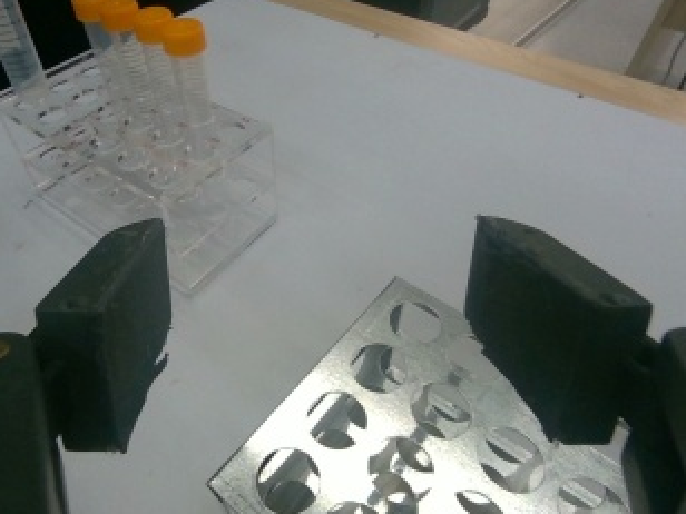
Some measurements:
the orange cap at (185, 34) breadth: 1.9 cm
